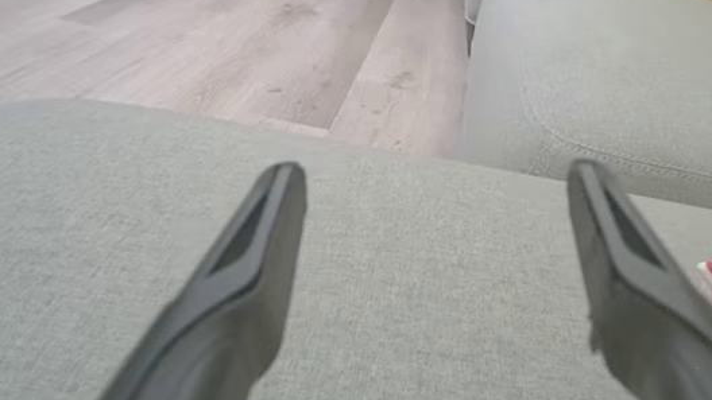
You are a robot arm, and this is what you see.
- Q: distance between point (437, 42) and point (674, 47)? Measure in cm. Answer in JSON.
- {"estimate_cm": 117}
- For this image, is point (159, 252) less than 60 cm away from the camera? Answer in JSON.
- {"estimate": true}
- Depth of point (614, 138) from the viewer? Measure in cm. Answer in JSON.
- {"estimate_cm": 61}
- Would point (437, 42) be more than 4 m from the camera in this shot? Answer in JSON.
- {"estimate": false}
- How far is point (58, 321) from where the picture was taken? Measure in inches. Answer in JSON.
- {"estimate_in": 10}
